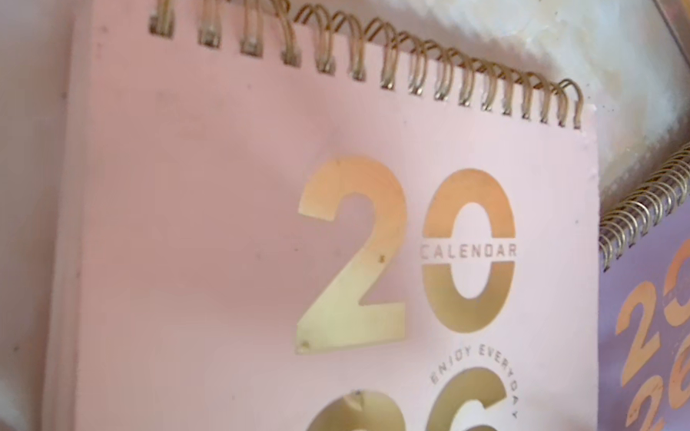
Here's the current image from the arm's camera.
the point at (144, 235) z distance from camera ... 9.1 cm.
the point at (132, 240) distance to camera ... 9.0 cm.
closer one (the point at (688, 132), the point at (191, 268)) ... The point at (191, 268).
